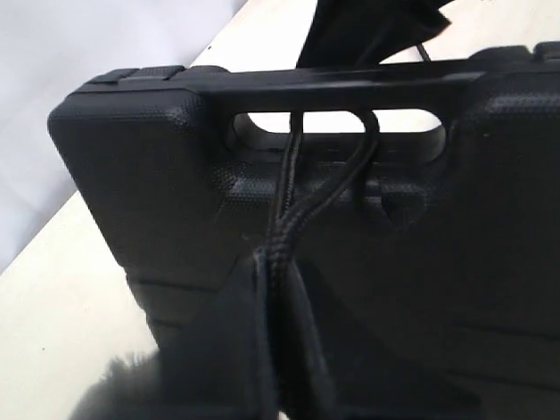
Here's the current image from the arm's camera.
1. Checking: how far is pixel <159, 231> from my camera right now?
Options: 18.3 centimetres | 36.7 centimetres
18.3 centimetres
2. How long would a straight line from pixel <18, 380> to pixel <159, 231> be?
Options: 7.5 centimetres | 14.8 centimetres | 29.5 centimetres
29.5 centimetres
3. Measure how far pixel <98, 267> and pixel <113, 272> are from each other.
2.0 centimetres
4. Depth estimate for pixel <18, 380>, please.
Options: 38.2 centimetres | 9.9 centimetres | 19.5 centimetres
38.2 centimetres
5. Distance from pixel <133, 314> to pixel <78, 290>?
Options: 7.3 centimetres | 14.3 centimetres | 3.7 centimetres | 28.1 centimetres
7.3 centimetres
